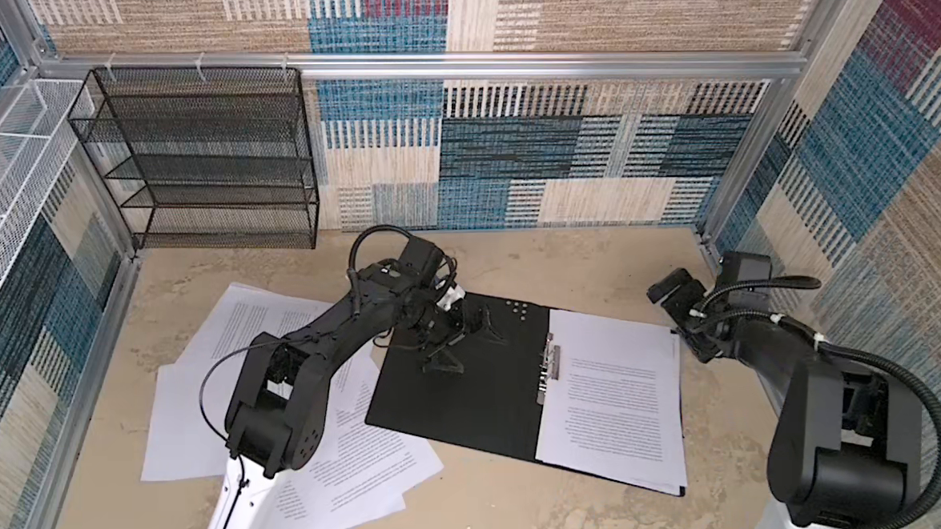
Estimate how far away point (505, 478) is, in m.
0.913
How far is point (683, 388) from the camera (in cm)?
100.1
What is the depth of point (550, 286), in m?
1.150
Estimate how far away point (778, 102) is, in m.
1.025
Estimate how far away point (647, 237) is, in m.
1.226
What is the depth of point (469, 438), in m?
0.949
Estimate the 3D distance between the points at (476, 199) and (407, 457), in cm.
54.4
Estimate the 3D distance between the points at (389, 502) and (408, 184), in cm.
60.4
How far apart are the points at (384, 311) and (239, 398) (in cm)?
21.2
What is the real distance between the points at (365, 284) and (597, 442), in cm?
45.5
